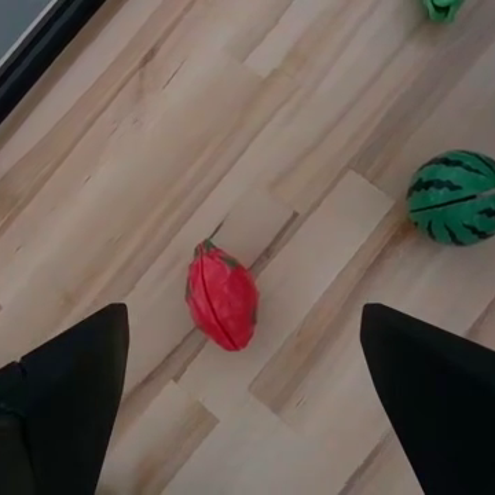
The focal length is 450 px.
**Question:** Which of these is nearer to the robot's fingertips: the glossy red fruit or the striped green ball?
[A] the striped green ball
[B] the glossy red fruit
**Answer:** B

